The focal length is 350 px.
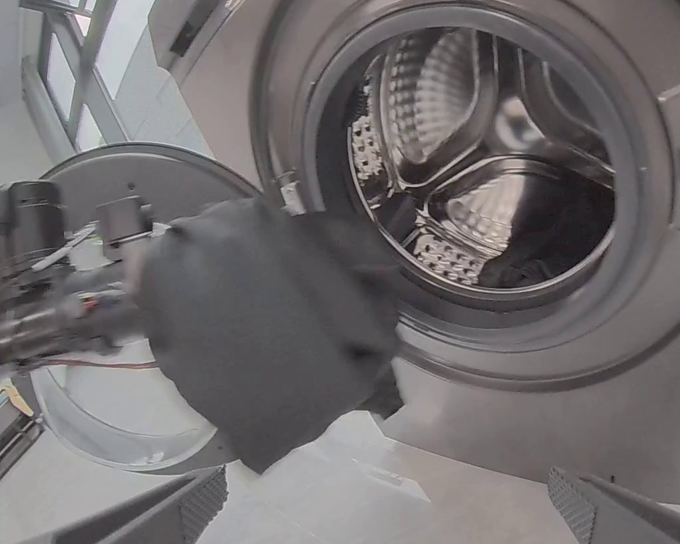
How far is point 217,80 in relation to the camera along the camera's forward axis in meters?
0.359

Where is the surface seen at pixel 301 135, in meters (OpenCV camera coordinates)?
(-0.040, -0.137, 0.340)

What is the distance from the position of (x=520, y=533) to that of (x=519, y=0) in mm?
557

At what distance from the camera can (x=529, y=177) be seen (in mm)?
488

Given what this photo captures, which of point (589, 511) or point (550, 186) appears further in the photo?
point (550, 186)

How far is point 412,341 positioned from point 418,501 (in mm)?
277

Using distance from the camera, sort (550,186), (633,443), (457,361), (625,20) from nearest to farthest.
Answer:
(625,20)
(633,443)
(457,361)
(550,186)

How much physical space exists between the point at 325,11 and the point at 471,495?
62.0 cm

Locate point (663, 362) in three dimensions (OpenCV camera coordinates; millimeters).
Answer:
(258, 69, 202)

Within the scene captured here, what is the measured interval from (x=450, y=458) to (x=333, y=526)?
23.0cm

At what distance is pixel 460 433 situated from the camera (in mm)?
454

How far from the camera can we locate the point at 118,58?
1879 millimetres

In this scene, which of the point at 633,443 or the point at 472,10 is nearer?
the point at 472,10

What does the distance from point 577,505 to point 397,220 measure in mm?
550

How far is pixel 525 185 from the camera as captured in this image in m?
0.501

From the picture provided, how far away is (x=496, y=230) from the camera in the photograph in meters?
0.579

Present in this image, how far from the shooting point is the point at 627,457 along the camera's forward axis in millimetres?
269

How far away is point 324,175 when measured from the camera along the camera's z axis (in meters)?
0.371

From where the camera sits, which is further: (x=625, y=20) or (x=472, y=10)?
(x=472, y=10)

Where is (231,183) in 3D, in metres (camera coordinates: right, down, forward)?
(-0.121, -0.099, 0.376)

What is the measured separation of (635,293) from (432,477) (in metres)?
0.445

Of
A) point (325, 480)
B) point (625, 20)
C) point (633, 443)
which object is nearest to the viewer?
point (625, 20)

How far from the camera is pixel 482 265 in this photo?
0.575m
